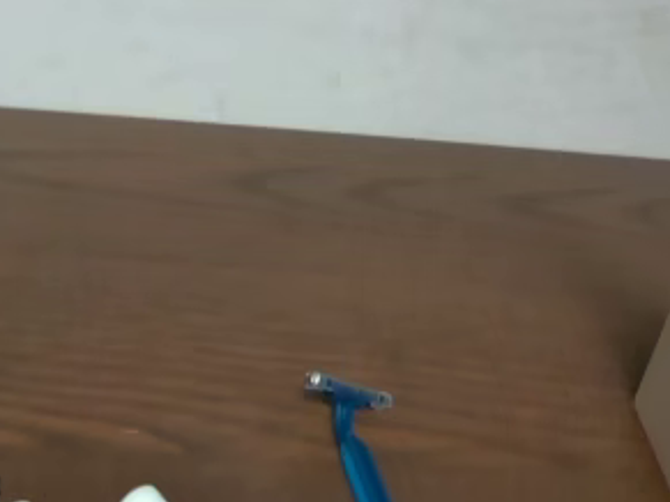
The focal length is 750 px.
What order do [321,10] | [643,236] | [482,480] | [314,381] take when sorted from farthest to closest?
[321,10] → [643,236] → [314,381] → [482,480]

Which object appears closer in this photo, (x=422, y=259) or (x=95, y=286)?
(x=95, y=286)

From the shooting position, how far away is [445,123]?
0.618 m

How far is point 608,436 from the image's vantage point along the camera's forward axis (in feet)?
1.147

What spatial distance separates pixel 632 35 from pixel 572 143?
0.098 metres

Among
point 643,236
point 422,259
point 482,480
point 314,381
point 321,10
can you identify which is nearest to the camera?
point 482,480

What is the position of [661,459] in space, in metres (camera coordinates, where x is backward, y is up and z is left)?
(-0.333, -0.094, -0.147)

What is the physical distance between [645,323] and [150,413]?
0.280 m

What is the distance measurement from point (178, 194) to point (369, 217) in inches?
5.17

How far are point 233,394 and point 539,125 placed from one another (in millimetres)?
385

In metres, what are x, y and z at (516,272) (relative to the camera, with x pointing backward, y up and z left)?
(-0.463, -0.014, -0.113)

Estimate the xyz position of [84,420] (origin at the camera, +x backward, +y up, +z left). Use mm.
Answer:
(-331, -75, 110)

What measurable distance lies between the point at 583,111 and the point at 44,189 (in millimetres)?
421

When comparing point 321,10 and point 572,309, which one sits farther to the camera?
point 321,10

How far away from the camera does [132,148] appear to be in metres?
0.565

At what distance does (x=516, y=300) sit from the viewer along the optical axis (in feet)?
1.438

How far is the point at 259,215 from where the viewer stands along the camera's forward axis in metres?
0.497

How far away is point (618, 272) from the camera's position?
1.553ft

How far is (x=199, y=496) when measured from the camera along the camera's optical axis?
0.301 meters

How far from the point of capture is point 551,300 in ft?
1.449

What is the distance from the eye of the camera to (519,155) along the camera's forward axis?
0.616 metres

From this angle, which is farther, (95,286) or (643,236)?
(643,236)

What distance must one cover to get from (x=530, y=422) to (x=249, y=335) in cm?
14.7
